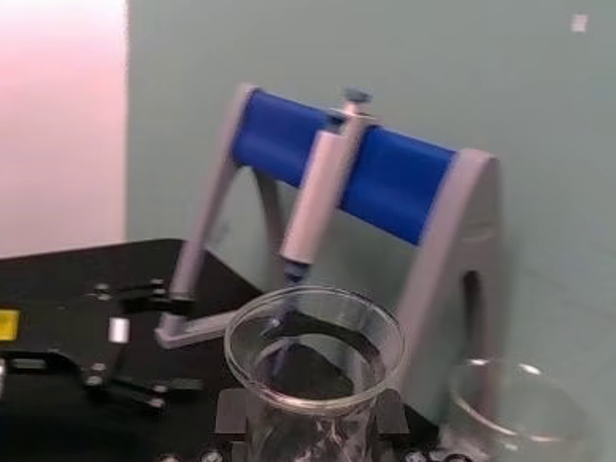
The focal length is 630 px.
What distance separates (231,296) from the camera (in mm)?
779

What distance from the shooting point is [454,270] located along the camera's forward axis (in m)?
0.416

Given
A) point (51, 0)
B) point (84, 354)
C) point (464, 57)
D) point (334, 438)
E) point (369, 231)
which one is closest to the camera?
point (334, 438)

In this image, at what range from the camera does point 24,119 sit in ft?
3.356

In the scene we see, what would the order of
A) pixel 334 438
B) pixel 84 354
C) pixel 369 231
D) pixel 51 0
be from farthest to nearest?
pixel 51 0
pixel 369 231
pixel 84 354
pixel 334 438

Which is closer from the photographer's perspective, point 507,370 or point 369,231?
point 507,370

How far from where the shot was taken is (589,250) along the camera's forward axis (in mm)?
445

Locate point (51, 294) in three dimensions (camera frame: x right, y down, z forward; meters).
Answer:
(-0.300, 0.074, 0.719)

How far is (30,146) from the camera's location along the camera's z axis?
1045 mm

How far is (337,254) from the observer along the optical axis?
673 millimetres

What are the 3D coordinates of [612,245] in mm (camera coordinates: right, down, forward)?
(205, 9, 431)

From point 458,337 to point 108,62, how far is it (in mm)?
797

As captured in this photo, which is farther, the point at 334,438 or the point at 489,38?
the point at 489,38

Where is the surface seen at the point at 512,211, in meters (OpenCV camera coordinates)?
(0.158, -0.015, 0.491)

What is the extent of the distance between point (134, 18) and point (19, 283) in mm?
528

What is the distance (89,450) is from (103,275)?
1.086 feet

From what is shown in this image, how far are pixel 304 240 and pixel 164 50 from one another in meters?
0.609

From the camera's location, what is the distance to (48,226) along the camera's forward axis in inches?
43.91

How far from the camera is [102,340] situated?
412mm

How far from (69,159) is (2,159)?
0.111 m

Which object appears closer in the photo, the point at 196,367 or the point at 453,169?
the point at 453,169

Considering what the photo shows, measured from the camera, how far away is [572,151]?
44.4cm

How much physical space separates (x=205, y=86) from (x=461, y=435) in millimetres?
611
